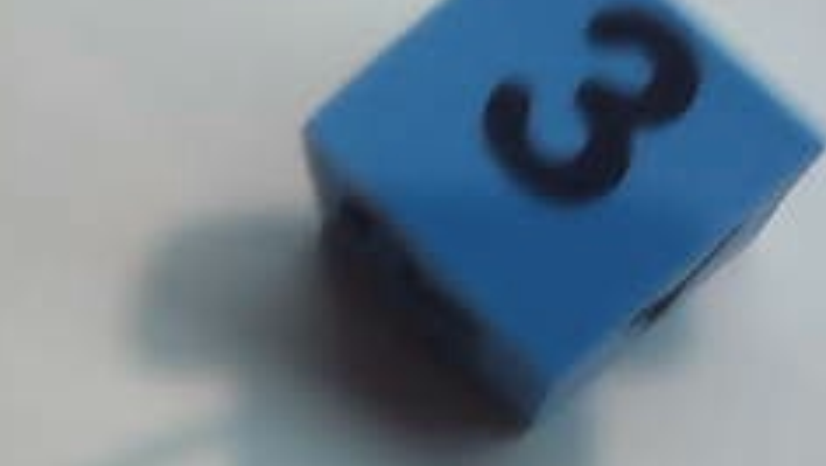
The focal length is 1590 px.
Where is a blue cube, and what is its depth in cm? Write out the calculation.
Pixel: (554, 155)
Endpoints: (411, 28), (679, 296)
Size in the image = sqrt((679 - 411)^2 + (296 - 28)^2) = 379 px
Physical size ≈ 5.1 cm
Distance from the camera = focal length * physical size / size in the image = 1590 * 5.1 / 379 = 21.4 cm
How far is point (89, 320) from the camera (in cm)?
26.7
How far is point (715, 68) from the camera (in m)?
0.216
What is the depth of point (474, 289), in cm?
21.1
